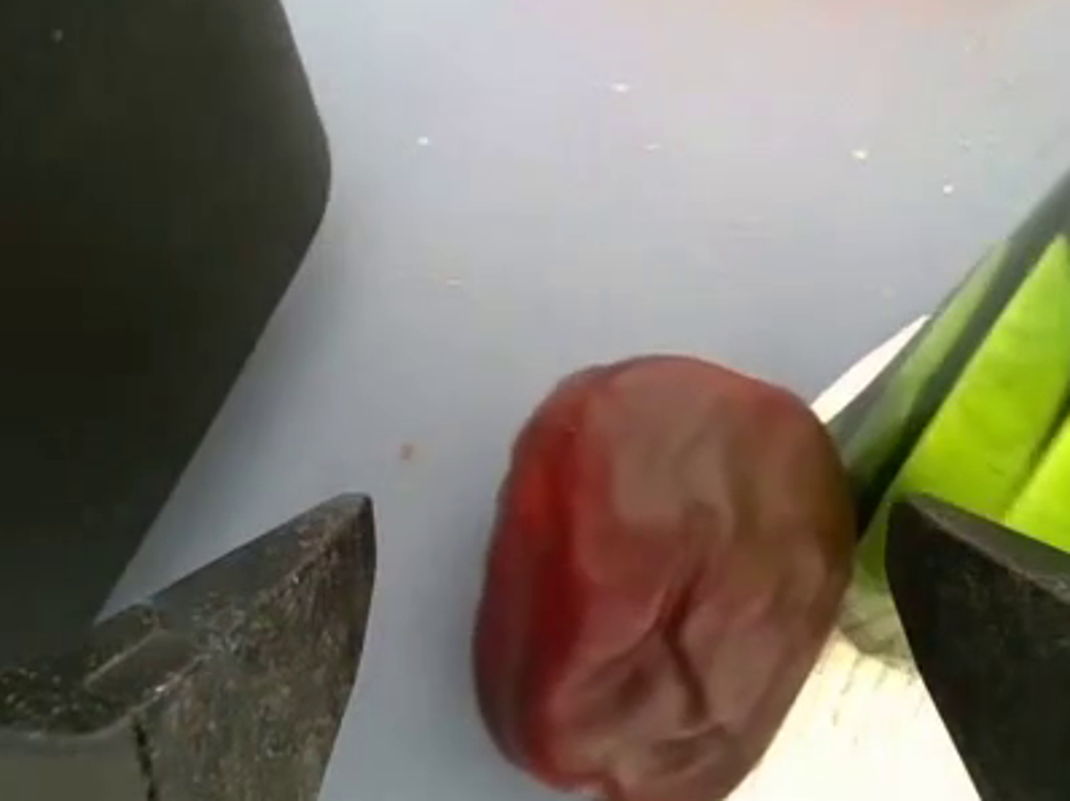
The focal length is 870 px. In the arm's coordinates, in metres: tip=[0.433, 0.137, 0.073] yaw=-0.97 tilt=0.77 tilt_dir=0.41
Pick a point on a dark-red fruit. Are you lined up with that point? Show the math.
Dark-red fruit: pixel (668, 571)
Spot straight below the gripper: (615, 569)
Offset right in the picture ≈ 0.008 m
Offset up in the picture ≈ -0.001 m
Picture right, in the arm's axes = (cos(yaw), sin(yaw)) = (cos(-0.97), sin(-0.97)) = (0.565, -0.825)
Picture up, in the arm's axes = (-sin(yaw), cos(yaw)) = (0.825, 0.565)
Move = offset right × picture right + offset up × picture up = 0.008 × (0.565, -0.825) + (-0.001) × (0.825, 0.565) = (0.004, -0.007) m
New position = tip + move = (0.433, 0.137) + (0.004, -0.007) = (0.437, 0.130) m
Distance to move = √(0.004² + (-0.007)²) = 0.008 m
Lined up (within 0.02 m)? 0.008 < 0.02, so yes
